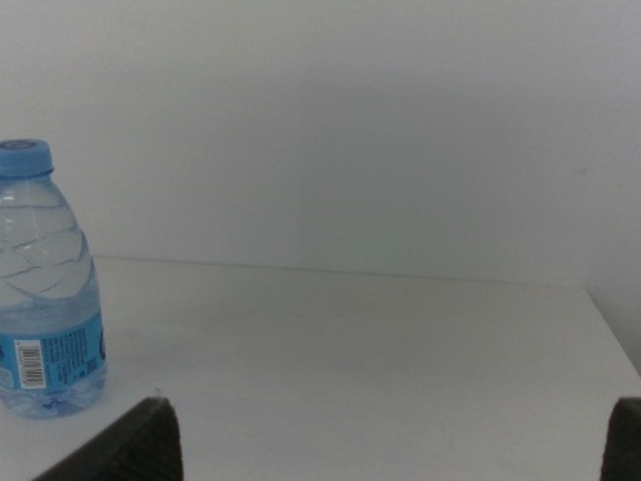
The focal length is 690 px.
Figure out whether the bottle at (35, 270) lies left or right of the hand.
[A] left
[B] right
A
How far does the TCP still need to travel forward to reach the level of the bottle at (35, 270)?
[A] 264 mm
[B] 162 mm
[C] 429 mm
A
